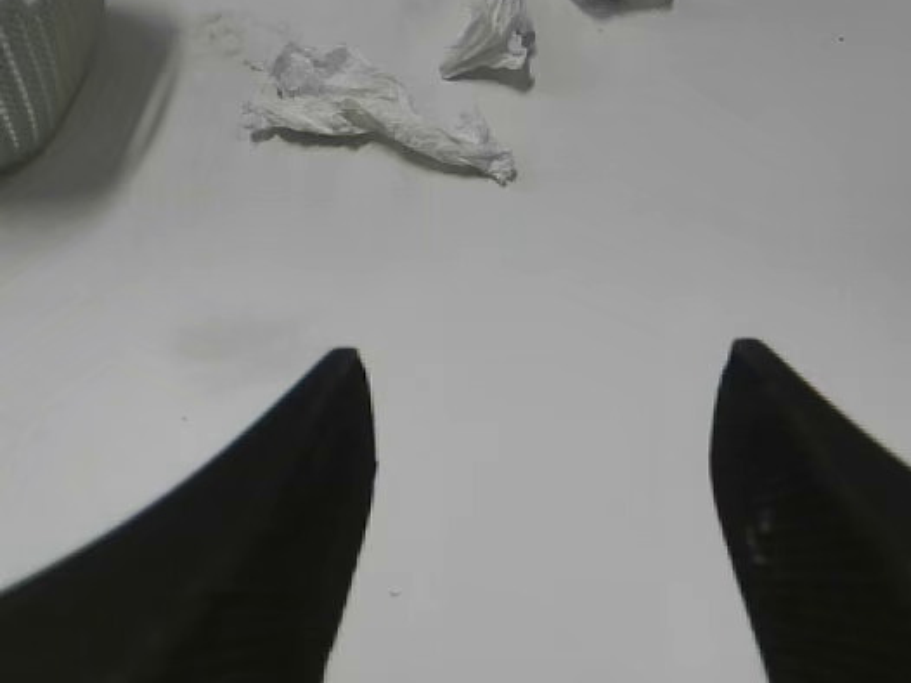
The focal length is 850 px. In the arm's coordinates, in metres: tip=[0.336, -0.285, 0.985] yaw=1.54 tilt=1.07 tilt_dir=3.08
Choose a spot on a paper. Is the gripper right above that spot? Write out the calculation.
Paper: pixel (494, 40)
Spot straight below the gripper: (511, 678)
Offset right in the image ≈ -0.012 m
Offset up in the image ≈ 0.292 m
Image right, in the arm's axes = (cos(yaw), sin(yaw)) = (cos(1.54), sin(1.54)) = (0.031, 1.000)
Image up, in the arm's axes = (-sin(yaw), cos(yaw)) = (-1.000, 0.031)
Move = offset right × image right + offset up × image up = -0.012 × (0.031, 1.000) + 0.292 × (-1.000, 0.031) = (-0.292, -0.003) m
New position = tip + move = (0.336, -0.285) + (-0.292, -0.003) = (0.044, -0.288) m
Distance to move = √((-0.292)² + (-0.003)²) = 0.292 m
Lined up (within 0.02 m)? 0.292 ≥ 0.02, so no
